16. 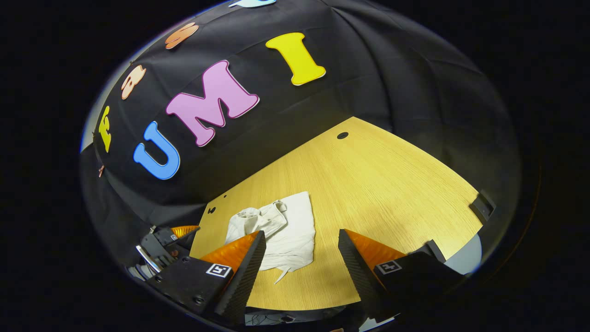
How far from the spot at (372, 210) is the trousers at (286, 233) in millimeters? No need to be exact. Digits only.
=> 236
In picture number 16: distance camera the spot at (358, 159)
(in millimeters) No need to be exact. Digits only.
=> 478
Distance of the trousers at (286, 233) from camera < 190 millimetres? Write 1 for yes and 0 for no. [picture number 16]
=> 0
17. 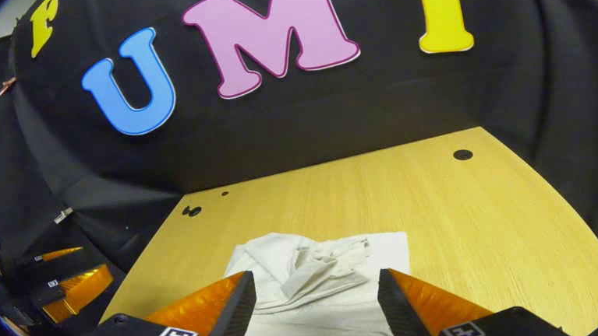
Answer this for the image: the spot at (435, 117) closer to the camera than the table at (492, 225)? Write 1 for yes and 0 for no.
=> 0
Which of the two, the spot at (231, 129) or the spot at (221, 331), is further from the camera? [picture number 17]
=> spot at (231, 129)
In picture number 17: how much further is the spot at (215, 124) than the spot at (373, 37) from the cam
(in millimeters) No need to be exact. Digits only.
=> 166
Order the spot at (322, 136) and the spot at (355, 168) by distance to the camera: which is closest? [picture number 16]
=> spot at (355, 168)
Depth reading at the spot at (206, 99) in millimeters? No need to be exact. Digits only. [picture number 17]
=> 632
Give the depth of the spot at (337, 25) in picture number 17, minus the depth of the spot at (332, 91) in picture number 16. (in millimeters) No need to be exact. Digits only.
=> -112
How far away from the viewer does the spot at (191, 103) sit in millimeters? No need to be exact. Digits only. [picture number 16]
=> 470
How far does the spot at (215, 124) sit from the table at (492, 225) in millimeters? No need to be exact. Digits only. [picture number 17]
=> 746
